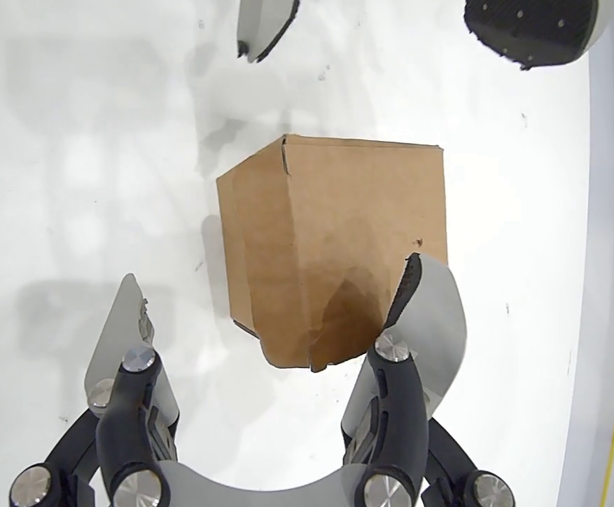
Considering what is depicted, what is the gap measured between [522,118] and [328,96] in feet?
0.719

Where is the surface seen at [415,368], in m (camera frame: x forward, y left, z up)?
(0.078, -0.024, -0.027)

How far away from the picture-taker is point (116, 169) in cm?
16.1

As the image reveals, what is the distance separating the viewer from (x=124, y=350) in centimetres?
8.8

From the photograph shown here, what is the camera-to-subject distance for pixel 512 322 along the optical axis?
0.333 meters

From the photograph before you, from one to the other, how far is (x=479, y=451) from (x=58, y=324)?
1.171 ft

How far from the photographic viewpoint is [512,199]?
0.326 metres

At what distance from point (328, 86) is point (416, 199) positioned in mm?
120

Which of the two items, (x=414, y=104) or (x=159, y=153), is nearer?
(x=159, y=153)

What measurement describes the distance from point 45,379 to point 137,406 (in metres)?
0.115

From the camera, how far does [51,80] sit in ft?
0.483

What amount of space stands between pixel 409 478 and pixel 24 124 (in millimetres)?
196

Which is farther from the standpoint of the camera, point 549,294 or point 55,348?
point 549,294

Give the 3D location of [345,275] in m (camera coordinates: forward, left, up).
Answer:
(0.125, -0.012, -0.009)

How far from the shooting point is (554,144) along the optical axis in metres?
0.360

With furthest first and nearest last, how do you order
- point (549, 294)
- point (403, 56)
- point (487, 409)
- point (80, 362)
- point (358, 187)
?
point (549, 294) → point (487, 409) → point (403, 56) → point (80, 362) → point (358, 187)

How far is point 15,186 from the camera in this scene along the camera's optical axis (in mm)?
141

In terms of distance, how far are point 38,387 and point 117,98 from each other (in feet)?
0.472

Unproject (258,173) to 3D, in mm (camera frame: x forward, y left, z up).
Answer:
(123, 20, 28)

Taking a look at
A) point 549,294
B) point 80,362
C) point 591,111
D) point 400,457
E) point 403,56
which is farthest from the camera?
point 591,111

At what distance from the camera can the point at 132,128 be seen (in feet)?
0.541

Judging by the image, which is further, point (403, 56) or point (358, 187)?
point (403, 56)

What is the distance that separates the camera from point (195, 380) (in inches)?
7.10
